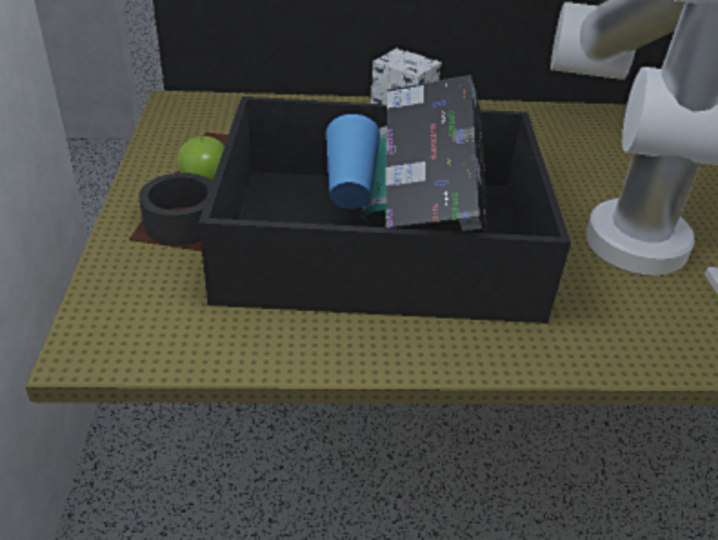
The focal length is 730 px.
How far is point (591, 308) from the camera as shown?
34.77 inches

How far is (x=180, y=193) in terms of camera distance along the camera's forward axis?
987 millimetres

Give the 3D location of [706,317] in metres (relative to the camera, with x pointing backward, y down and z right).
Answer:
(-0.880, 0.057, 0.421)

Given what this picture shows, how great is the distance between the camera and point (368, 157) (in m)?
0.876

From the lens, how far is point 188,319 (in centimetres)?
83.6

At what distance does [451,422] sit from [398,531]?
0.943ft

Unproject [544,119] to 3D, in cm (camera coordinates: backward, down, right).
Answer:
(-125.8, -26.3, 32.3)

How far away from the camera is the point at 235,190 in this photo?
943mm

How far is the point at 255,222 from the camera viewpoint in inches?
30.68

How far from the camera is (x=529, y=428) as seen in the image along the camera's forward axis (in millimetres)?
1574

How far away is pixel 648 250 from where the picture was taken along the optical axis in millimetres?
921

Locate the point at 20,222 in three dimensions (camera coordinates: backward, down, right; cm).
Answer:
(-114.7, -7.5, -53.4)

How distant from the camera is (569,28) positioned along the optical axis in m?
1.072

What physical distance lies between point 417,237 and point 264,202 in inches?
12.20
